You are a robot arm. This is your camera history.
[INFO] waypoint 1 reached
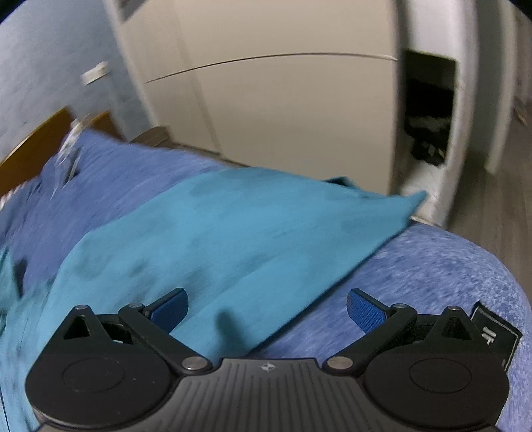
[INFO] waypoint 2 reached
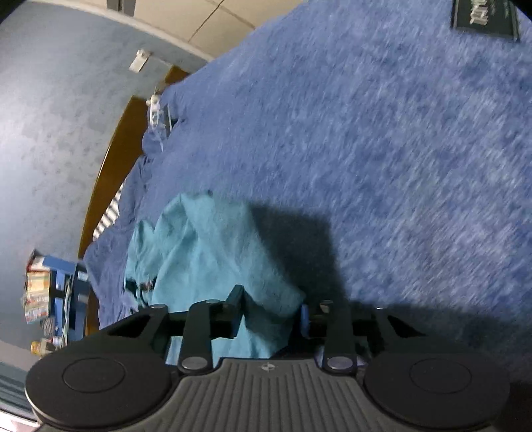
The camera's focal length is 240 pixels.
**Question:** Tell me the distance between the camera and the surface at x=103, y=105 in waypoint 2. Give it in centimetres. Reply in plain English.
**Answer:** The surface at x=103, y=105 in waypoint 2 lies at roughly 141.6 cm from the camera.

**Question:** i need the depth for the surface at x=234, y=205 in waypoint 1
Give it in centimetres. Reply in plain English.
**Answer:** The surface at x=234, y=205 in waypoint 1 has a depth from the camera of 24.6 cm.

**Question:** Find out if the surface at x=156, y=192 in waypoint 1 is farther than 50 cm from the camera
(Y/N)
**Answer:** N.

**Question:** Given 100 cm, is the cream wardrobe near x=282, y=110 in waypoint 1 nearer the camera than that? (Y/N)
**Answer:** Y.

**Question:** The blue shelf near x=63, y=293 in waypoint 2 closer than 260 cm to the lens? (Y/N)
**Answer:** Y.

